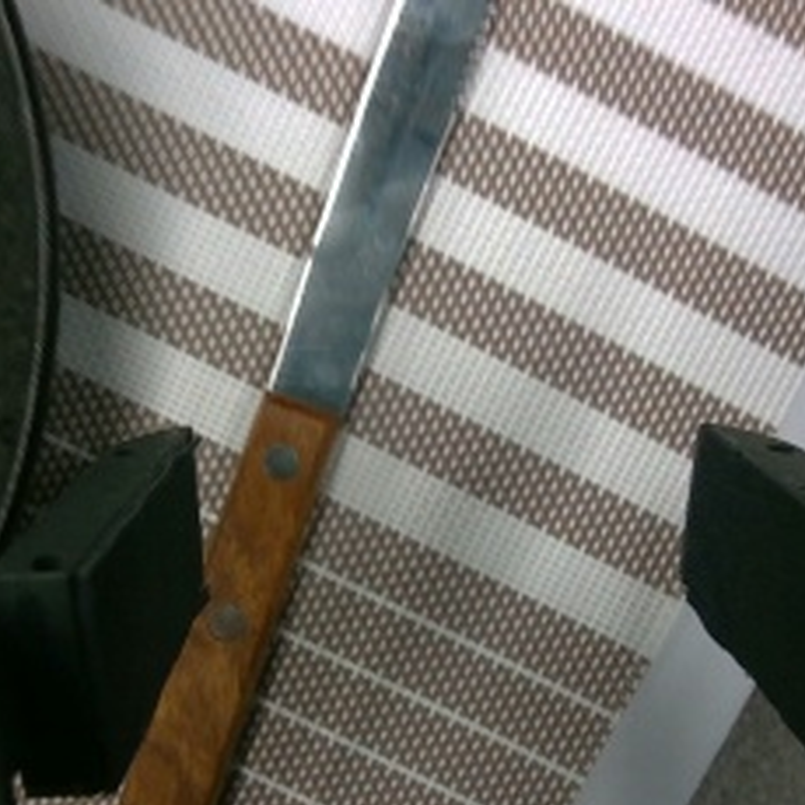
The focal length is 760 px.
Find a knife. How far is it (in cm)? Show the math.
Position in the image: (393, 138)
Endpoints: (261, 407), (337, 433)
Apparent size = √((337 − 261)² + (433 − 407)²) = 80 px
Actual size ≈ 1.4 cm
Distance from the camera = focal length × actual size ÷ apparent size = 760 × 1.4 ÷ 80 = 13.3 cm
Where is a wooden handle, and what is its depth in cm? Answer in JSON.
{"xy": [180, 764], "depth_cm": 13.7}
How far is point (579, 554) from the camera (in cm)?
14.1
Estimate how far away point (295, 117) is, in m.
0.132
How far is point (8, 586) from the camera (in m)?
0.064
